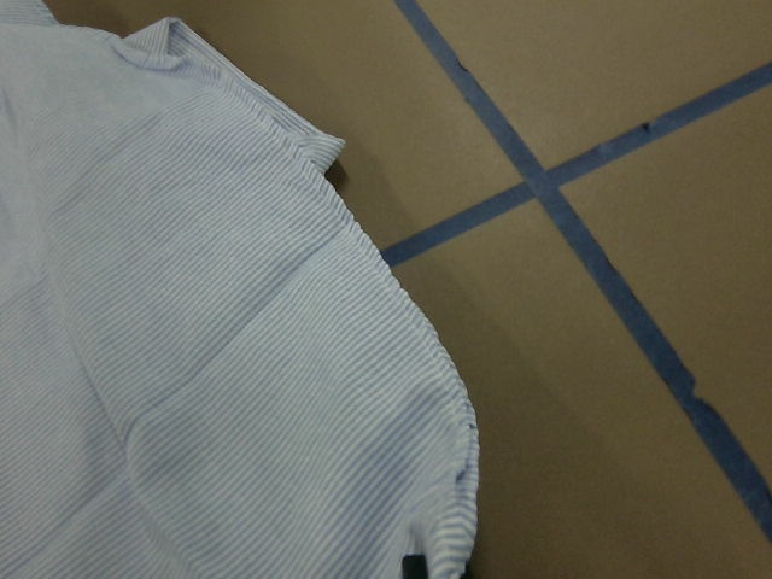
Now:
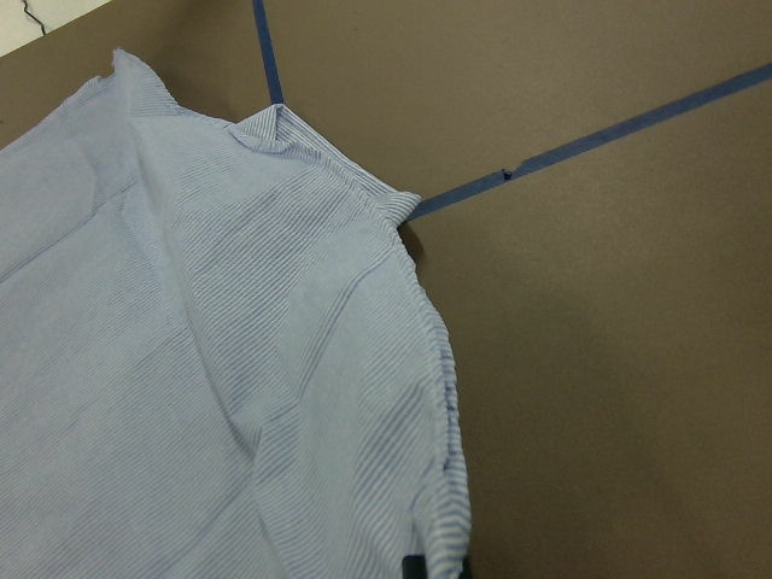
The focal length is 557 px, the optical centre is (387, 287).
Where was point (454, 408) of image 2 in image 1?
moved
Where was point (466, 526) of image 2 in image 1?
moved
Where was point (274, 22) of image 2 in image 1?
out of view
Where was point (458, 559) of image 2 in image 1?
moved
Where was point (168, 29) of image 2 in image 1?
out of view
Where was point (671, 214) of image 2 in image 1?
out of view
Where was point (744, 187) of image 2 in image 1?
out of view
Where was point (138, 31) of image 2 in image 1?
out of view
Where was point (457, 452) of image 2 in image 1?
moved
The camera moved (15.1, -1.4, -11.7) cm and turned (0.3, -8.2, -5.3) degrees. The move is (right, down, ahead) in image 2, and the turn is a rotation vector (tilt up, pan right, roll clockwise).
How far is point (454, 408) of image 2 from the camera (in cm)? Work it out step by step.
In image 1: it moved, so can't triangulate
Estimated depth ~ 18.0 cm
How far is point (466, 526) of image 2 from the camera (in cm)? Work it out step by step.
In image 1: it moved, so can't triangulate
Estimated depth ~ 15.3 cm
